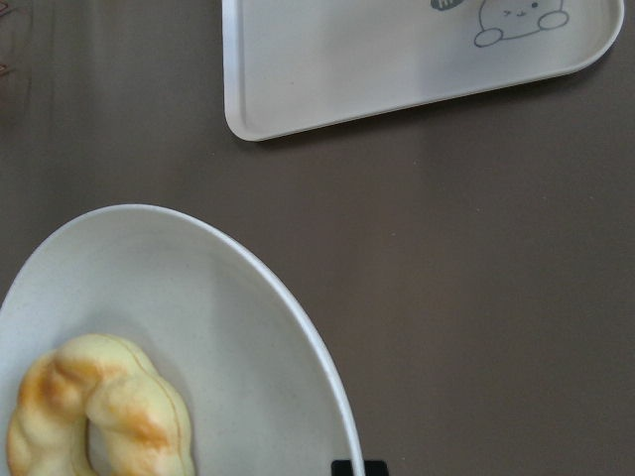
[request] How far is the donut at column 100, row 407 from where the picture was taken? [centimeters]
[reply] 17.5 cm
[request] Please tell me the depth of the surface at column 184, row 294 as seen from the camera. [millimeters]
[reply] 185 mm
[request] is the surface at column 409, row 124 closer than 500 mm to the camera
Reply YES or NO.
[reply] YES
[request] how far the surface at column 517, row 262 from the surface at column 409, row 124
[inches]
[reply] 5.0 in
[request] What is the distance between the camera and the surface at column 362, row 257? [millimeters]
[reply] 359 mm
